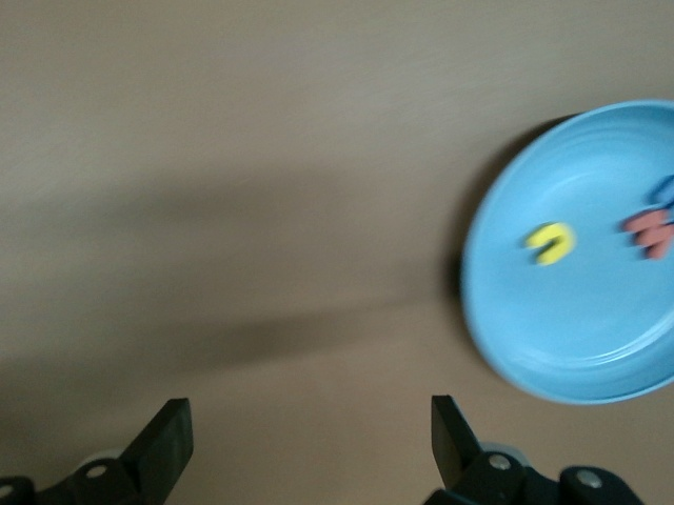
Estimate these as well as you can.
Q1. Measured horizontally, which side edge of the photo is a shorter distance from the red letter at pixel (650, 230): left or right?
A1. right

Q2. If the gripper swept sideways toward the red letter at pixel (650, 230), which of its sides, right or left, would the gripper reach first, as seen from the camera?
A2. left

